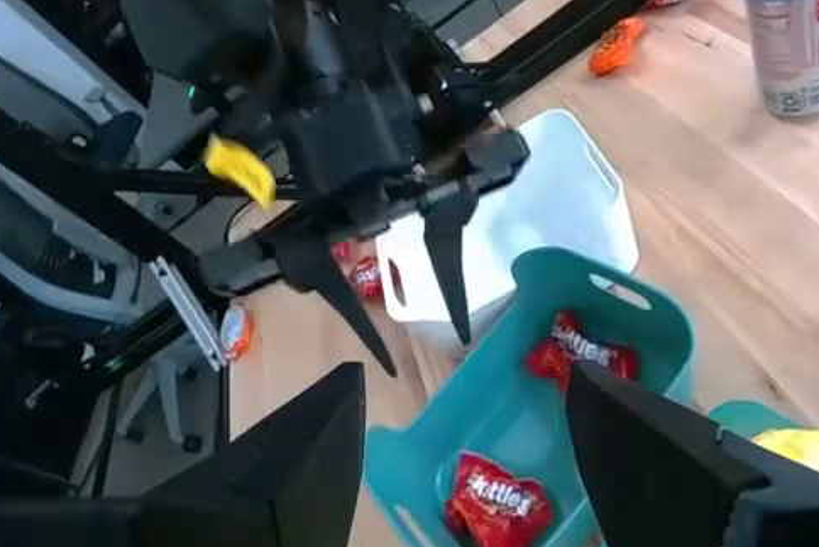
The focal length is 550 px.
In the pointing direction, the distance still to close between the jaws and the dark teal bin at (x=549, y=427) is 24 cm.
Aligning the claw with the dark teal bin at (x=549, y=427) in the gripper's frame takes 8 cm right and 17 cm down.
